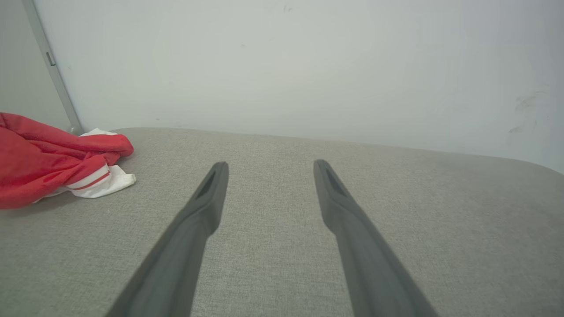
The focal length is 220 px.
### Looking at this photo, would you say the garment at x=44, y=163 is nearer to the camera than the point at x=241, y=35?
Yes

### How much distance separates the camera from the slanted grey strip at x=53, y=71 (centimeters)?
~58.9 centimeters

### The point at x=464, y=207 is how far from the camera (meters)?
~0.316 meters

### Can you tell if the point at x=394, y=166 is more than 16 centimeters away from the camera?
Yes

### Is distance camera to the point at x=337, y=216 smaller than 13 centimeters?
Yes

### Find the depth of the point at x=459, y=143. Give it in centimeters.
~68.2 centimeters

